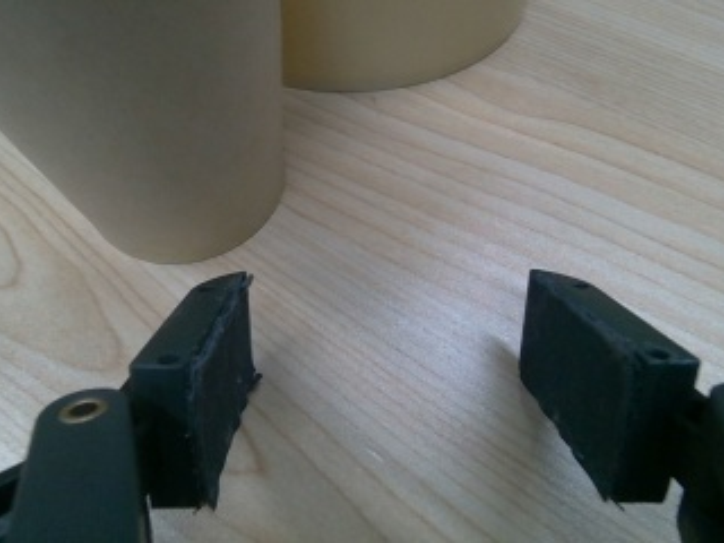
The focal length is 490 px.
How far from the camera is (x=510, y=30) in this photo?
0.546ft

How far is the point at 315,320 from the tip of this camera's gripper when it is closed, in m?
0.017

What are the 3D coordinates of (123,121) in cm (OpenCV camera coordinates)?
(-3.9, -2.5, 7.9)

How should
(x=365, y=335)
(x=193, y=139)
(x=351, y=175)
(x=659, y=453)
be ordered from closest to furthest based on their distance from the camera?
(x=659, y=453) → (x=193, y=139) → (x=365, y=335) → (x=351, y=175)

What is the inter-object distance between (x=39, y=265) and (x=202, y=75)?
0.241 ft

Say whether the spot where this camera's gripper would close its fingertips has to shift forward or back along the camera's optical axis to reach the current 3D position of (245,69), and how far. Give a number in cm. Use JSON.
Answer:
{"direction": "back", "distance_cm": 2.5}

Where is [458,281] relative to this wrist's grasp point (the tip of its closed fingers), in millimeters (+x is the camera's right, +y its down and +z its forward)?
(18, -4, 8)

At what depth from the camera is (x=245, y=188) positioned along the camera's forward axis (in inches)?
4.37

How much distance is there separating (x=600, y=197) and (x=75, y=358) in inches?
5.40

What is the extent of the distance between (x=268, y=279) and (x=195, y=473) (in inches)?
2.40

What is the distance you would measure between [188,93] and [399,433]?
0.248 feet

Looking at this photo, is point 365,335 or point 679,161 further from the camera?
point 679,161

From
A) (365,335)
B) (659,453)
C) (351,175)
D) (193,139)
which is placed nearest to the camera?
(659,453)

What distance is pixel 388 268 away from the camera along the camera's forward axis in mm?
122

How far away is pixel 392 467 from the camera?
0.098 m

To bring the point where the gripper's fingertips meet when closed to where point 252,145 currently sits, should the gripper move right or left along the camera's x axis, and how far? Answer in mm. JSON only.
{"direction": "left", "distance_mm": 28}

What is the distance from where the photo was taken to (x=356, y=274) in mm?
121

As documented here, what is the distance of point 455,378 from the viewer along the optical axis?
4.25 inches

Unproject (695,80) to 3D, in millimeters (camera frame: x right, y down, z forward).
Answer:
(107, -62, 161)

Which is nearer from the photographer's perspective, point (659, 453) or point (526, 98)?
point (659, 453)

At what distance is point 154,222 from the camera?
0.343ft

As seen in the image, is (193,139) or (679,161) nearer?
(193,139)

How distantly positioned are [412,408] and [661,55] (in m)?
0.149

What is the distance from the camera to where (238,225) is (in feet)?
0.387

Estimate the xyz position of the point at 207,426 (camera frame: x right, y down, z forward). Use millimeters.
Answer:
(-21, 21, 66)

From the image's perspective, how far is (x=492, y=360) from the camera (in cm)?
11.0

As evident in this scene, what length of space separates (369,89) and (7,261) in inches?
4.40
